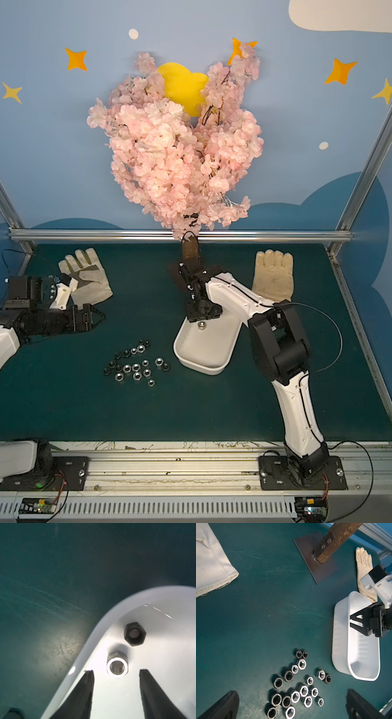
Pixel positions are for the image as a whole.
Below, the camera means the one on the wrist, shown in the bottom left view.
- Euclidean distance to the silver nut seen at (117, 666) from fingertips (m): 0.028
- left-right and up-down from the gripper axis to the black nut seen at (135, 634) (m): right: 0.018 and up: 0.022
- gripper advance to level with the black nut seen at (135, 634) (m): 0.036
